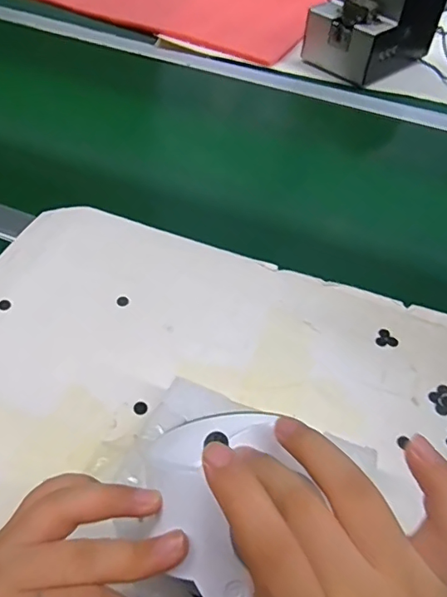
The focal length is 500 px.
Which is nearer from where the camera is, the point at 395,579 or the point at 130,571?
the point at 395,579

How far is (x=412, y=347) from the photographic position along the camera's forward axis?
43.4 cm

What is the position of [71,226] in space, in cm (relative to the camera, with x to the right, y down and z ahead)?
(-15.1, -7.1, 49.0)

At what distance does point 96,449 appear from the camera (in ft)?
1.14

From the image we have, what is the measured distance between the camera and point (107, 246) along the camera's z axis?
479mm

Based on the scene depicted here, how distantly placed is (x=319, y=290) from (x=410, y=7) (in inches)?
19.91

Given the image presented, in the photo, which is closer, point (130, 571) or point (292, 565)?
point (292, 565)

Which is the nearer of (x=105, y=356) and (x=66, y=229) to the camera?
(x=105, y=356)

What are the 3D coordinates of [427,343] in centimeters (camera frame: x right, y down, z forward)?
(17.4, 3.9, 43.6)

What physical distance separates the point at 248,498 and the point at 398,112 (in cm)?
69.9

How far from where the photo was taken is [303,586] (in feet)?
0.53

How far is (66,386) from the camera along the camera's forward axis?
0.39 metres

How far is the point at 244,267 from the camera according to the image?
0.48m

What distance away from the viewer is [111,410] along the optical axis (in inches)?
14.64

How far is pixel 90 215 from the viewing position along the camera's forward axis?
0.50 m

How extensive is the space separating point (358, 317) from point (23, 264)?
12.23 inches

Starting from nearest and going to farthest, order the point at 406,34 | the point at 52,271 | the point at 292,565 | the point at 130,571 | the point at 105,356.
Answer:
the point at 292,565 < the point at 130,571 < the point at 105,356 < the point at 52,271 < the point at 406,34

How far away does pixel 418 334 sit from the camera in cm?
44.1

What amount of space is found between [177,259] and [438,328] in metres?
0.24

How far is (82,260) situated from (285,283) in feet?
0.63

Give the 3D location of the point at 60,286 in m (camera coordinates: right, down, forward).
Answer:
(-0.148, -0.011, 0.448)

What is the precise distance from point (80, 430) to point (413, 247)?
1.36 m

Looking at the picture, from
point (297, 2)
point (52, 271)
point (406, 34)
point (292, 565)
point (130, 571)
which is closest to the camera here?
point (292, 565)
